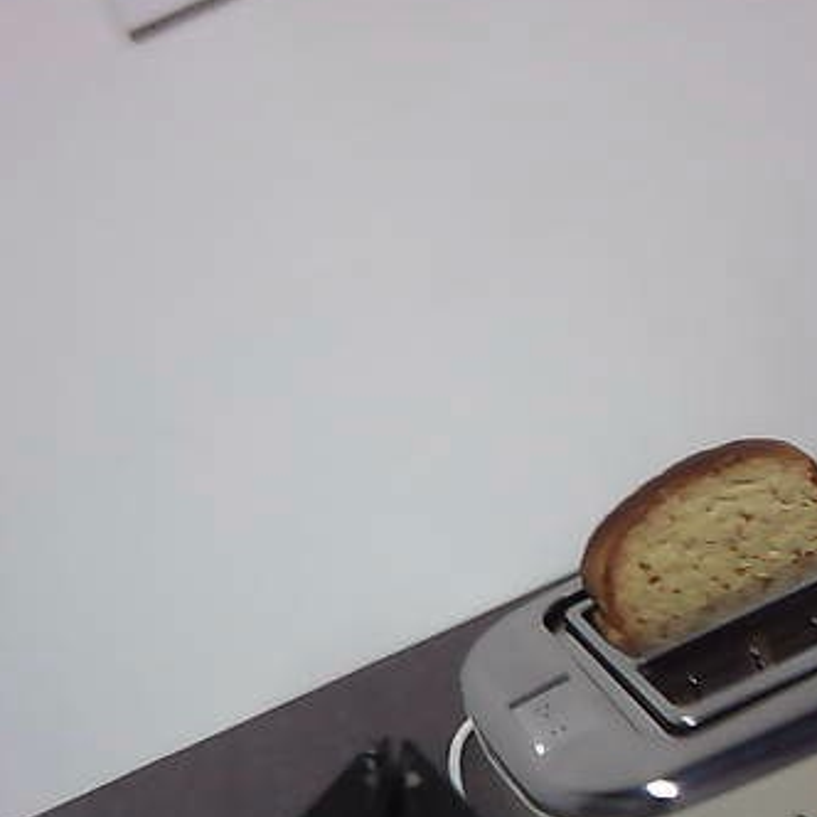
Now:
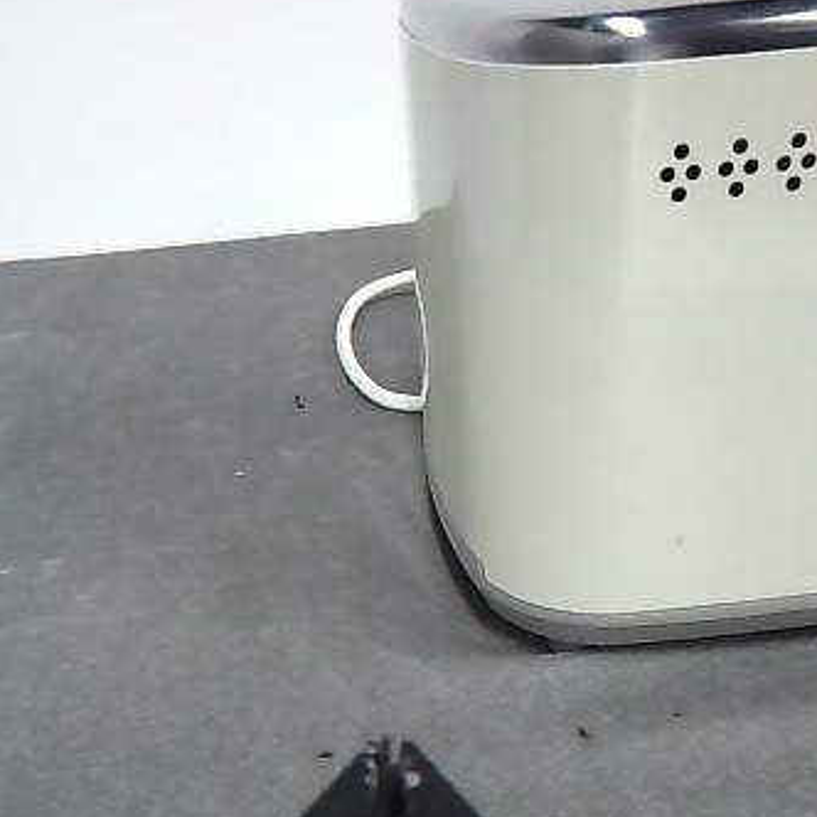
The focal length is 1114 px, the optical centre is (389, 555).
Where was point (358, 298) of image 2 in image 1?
[457, 743]
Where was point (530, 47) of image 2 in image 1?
[590, 813]
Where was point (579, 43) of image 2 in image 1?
[625, 808]
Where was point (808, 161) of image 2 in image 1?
out of view
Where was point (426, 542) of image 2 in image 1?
out of view
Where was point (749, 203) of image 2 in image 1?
out of view
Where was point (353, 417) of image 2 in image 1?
out of view
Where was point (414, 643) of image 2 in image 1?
out of view
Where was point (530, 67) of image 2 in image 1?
out of view
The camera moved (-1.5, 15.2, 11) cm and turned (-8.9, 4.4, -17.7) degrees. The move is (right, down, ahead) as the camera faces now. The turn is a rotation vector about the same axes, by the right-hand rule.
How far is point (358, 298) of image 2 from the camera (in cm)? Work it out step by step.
In image 1: (457, 743)
Lens distortion: small
Corrected for the turn = (457, 743) rotated by (8.9, -4.4, 17.7) degrees = (339, 569)
Parallax in y = 569 − 298 = 271 px
Pixels from centre = 569 − 555 = 14 px
Depth = (focal length × move down − pixels from centre × move ahead) / parallax = (1114 × 15.2 − 14 × 11) / 271 = (16932.8 − 154) / 271 = 16778.8 / 271 = 61.9 cm
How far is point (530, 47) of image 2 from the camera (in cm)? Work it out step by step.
In image 1: (590, 813)
Lens distortion: small
Corrected for the turn = (590, 813) rotated by (8.9, -4.4, 17.7) degrees = (441, 671)
Parallax in y = 671 − 47 = 624 px
Pixels from centre = 671 − 555 = 116 px
Depth = (focal length × move down − pixels from centre × move ahead) / parallax = (1114 × 15.2 − 116 × 11) / 624 = (16932.8 − 1276) / 624 = 15656.8 / 624 = 25.1 cm
